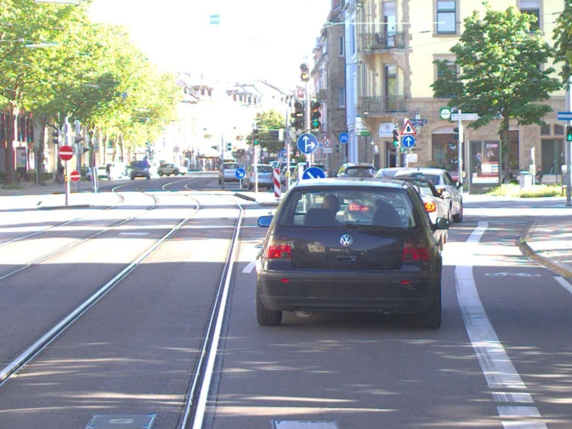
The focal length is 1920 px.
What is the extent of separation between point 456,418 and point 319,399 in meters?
1.18

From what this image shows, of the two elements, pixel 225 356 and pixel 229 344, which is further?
pixel 229 344

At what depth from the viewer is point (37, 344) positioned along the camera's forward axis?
53.6ft

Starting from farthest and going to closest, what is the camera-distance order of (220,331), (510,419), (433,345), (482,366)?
1. (220,331)
2. (433,345)
3. (482,366)
4. (510,419)

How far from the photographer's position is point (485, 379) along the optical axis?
1365 centimetres

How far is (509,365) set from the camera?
14585 mm

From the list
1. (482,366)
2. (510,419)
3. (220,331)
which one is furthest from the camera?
(220,331)

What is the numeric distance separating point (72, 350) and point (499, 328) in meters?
4.20

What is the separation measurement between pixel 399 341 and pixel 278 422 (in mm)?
5351

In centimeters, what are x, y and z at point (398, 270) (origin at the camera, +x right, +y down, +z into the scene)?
(98, 48, 1675)

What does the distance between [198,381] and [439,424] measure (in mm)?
2609

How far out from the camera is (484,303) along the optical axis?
69.6 feet

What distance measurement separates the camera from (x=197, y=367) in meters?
14.4

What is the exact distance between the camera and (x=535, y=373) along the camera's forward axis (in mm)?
14143

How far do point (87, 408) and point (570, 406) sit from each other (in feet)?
10.1

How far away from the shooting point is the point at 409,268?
1684 cm

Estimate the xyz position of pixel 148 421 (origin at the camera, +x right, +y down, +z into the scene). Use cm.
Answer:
(-81, 120, 1129)

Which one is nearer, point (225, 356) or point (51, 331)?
point (225, 356)

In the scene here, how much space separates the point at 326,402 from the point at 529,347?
4150mm

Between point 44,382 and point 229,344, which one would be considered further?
point 229,344

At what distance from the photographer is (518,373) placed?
1422cm

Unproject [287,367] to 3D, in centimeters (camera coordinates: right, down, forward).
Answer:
(2, 113, 1440)

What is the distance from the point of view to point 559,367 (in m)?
14.7
